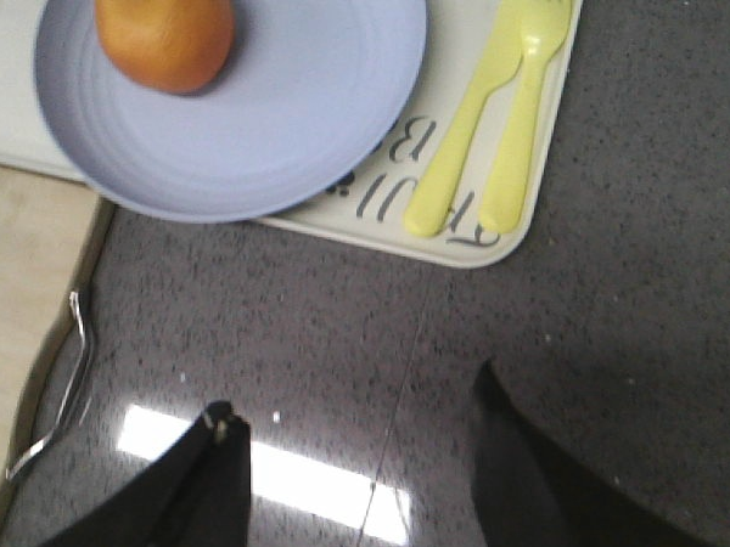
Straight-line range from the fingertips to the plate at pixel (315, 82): 283 millimeters.
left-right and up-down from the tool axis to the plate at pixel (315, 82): Left 21 millimeters; up 55 millimeters.
